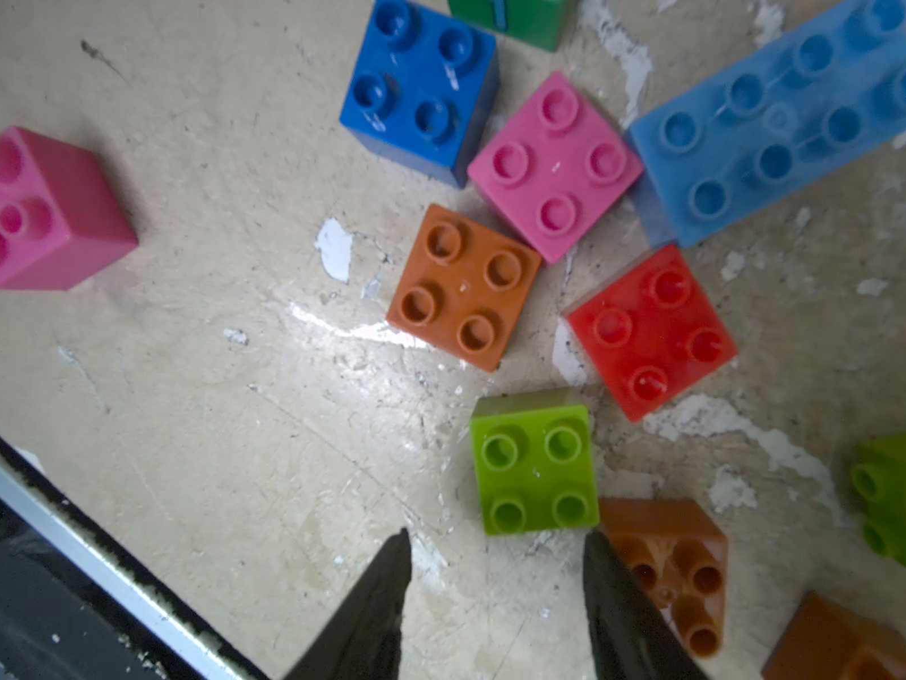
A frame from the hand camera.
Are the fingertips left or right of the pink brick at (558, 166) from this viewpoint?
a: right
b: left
b
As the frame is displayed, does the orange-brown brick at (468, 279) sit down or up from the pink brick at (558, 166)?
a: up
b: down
b
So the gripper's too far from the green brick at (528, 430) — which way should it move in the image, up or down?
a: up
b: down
a
